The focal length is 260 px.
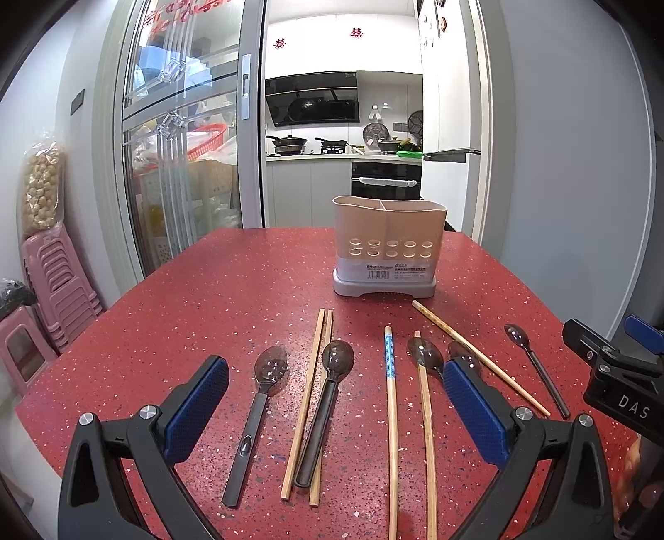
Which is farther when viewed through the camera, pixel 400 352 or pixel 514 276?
pixel 514 276

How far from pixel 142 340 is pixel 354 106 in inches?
101.33

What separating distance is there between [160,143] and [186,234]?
1.204 feet

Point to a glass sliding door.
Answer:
[183,166]

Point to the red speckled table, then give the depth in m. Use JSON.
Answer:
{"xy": [216, 308], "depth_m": 0.337}

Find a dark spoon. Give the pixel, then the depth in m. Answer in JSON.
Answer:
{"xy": [328, 409], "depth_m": 0.192}

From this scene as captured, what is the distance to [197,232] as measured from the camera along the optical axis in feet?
2.77

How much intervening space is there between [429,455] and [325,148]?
7.791 ft

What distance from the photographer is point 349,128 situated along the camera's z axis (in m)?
2.20

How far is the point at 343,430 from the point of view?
7.03 inches

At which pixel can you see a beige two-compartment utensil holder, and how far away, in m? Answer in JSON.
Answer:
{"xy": [389, 247], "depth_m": 0.330}

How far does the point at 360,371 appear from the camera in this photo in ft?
0.78

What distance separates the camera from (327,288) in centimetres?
39.0

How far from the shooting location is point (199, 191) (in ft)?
2.58

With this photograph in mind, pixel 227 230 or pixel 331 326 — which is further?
pixel 227 230

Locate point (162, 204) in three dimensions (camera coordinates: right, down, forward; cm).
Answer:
(-64.0, -29.3, 76.2)

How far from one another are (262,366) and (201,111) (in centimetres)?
81.2

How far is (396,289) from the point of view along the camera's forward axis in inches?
14.01

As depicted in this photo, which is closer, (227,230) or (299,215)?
(227,230)

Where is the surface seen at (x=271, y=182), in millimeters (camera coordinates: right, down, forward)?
(-562, -895, 2095)

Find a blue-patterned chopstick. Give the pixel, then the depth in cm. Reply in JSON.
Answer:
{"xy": [391, 395], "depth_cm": 20.5}

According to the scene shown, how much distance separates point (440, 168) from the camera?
976 millimetres
